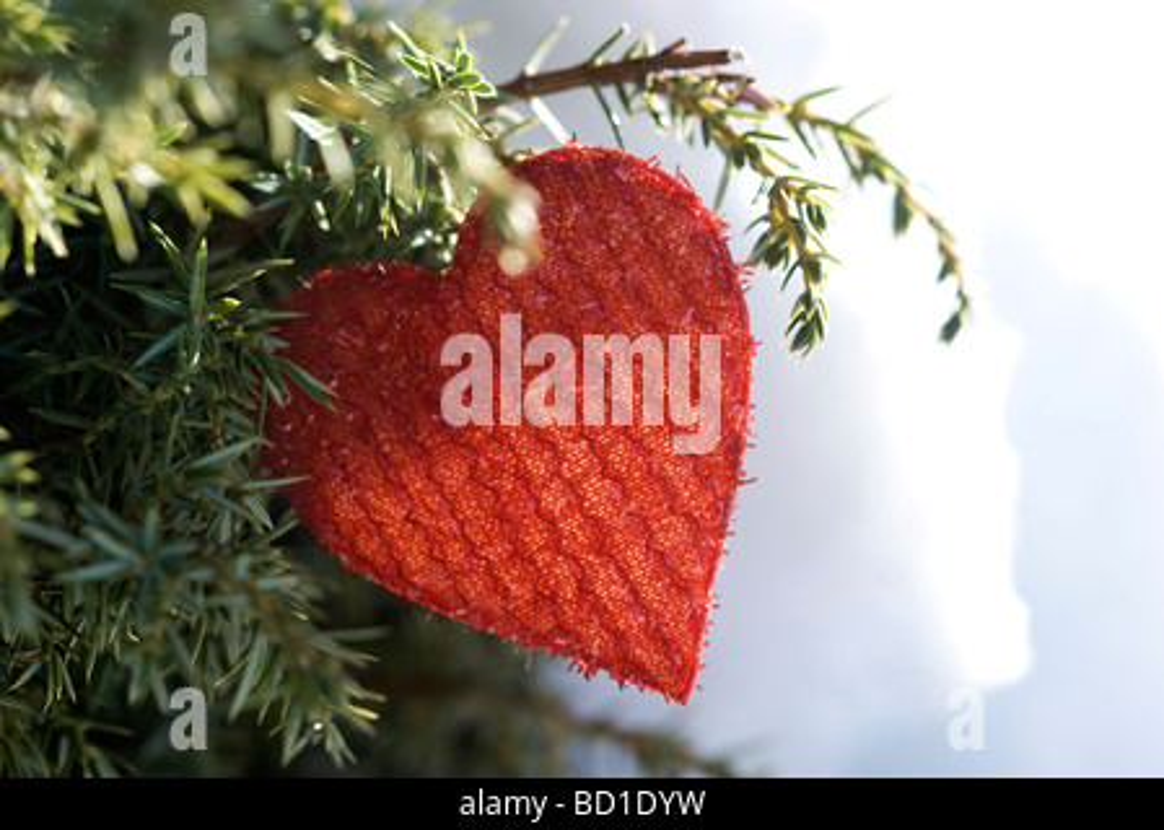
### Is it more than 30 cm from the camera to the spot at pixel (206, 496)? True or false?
false

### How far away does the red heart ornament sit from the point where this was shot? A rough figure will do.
The camera is 24 cm from the red heart ornament.

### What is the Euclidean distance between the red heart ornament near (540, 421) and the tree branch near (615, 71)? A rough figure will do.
The distance is about 5 cm.

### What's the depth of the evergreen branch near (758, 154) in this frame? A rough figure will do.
It's 24 cm away.

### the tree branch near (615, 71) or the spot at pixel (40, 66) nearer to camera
Should be the spot at pixel (40, 66).

